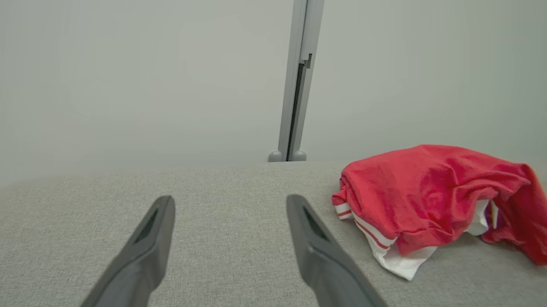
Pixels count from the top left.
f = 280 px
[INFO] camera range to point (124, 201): 347 millimetres
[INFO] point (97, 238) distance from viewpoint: 278 millimetres
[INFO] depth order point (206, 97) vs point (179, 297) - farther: Point (206, 97)
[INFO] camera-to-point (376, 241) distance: 282 millimetres
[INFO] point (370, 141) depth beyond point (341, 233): 574 millimetres
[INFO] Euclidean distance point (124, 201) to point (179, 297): 181 millimetres
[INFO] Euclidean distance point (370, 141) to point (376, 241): 651 millimetres
